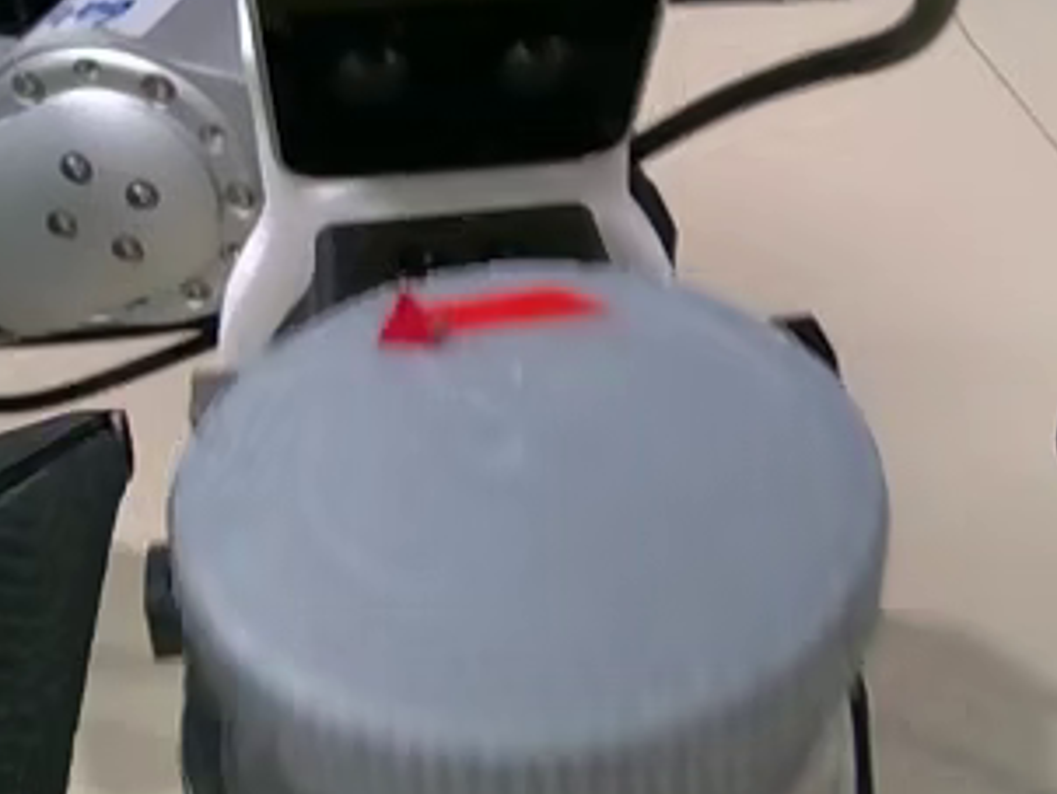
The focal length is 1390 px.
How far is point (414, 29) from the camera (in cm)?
13.8
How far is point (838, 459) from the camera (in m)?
0.09
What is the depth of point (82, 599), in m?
0.09
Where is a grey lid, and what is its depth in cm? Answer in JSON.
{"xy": [544, 575], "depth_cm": 7.8}
